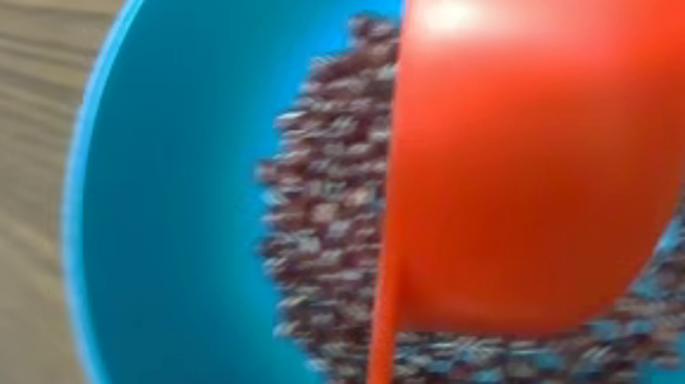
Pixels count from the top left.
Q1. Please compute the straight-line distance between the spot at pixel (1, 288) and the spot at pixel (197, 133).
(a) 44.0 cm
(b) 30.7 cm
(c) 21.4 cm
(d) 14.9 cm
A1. d

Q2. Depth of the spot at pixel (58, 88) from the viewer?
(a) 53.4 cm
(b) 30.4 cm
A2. b

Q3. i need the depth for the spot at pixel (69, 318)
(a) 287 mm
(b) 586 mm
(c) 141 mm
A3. a

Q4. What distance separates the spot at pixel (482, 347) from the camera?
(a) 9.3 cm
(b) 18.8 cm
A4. b

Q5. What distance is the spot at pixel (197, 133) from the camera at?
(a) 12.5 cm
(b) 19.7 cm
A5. b

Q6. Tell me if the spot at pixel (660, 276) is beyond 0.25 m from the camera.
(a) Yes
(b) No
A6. b

